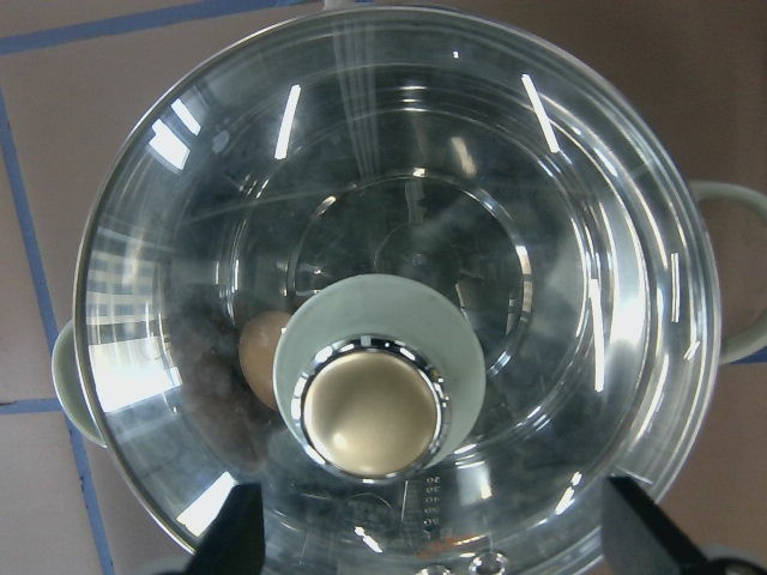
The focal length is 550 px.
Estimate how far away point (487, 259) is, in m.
0.302
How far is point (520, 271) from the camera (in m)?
0.299
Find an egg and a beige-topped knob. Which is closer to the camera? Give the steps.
Egg: at (261, 332), depth ≈ 28.1 cm
Beige-topped knob: at (372, 418), depth ≈ 14.9 cm
Depths: 14.9 < 28.1
Answer: beige-topped knob
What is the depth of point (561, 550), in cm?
22.1
